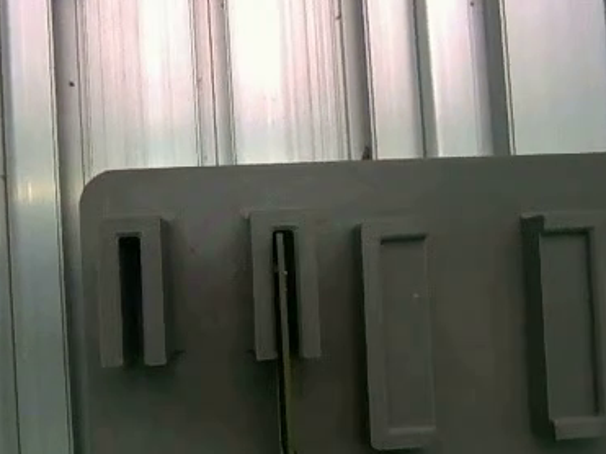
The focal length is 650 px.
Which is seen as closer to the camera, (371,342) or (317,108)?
(371,342)

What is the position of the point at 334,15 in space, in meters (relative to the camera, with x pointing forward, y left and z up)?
(0.189, -0.009, 0.060)

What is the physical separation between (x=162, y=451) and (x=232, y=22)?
0.392ft

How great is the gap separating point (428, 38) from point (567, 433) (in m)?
0.113

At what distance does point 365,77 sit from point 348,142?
0.020m

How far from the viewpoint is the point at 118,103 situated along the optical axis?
0.587ft

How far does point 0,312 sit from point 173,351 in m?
0.051

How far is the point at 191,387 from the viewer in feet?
0.547

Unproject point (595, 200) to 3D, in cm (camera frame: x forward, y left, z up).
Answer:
(18.3, -7.9, 0.7)

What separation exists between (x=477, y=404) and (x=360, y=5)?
116 mm

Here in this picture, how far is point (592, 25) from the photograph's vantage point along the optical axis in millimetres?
196

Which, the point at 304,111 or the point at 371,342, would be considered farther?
the point at 304,111

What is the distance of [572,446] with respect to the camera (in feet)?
0.582

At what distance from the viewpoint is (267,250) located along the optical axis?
0.514ft

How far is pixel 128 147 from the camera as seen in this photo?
0.178 metres

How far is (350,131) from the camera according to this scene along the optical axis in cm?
18.6

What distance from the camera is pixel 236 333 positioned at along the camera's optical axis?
0.168 m

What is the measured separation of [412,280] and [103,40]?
0.108 metres

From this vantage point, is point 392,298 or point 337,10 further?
point 337,10

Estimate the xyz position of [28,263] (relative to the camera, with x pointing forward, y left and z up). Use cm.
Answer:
(17.3, 7.6, -1.0)

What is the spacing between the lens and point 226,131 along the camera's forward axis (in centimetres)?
18.4
